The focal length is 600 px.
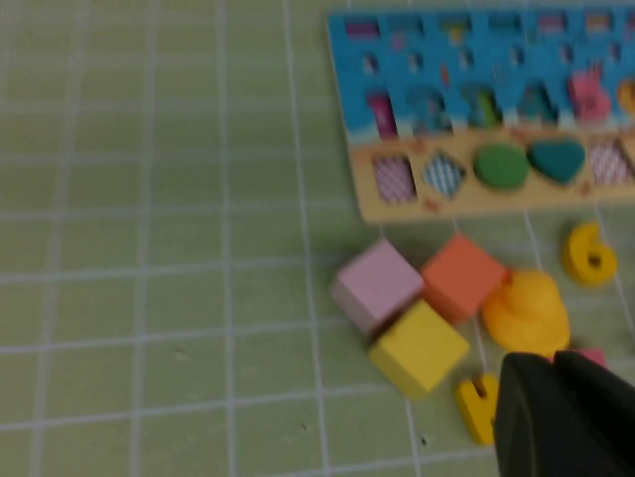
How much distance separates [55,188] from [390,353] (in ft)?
0.793

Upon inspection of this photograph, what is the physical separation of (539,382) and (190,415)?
0.885ft

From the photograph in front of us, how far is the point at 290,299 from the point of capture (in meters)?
0.375

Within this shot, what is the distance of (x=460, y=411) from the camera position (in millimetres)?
354

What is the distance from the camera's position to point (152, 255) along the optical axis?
0.380 metres

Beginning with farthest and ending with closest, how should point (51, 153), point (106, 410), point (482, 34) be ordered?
point (482, 34) → point (51, 153) → point (106, 410)

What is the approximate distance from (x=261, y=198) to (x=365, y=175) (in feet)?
0.248

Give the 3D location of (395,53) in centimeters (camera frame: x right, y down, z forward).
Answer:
(6.1, -15.4, 48.7)

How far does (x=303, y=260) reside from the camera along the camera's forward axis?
15.31 inches

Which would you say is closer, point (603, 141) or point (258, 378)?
point (258, 378)

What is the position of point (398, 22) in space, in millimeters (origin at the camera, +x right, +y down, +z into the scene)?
(65, -183, 501)

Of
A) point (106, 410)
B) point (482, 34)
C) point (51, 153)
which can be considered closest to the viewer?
point (106, 410)

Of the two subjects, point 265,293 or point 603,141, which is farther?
point 603,141

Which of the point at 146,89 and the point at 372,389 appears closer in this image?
the point at 372,389

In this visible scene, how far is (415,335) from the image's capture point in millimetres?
334

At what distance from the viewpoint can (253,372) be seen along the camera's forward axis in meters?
0.351

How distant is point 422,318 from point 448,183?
129 millimetres

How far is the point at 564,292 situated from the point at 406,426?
0.471 ft

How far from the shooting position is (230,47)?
1.550 feet

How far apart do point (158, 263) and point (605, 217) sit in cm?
31.0

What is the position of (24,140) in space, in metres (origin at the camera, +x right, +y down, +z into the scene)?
(-0.200, -0.070, 0.413)

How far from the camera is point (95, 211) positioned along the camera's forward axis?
0.392 m

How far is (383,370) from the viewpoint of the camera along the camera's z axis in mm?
351
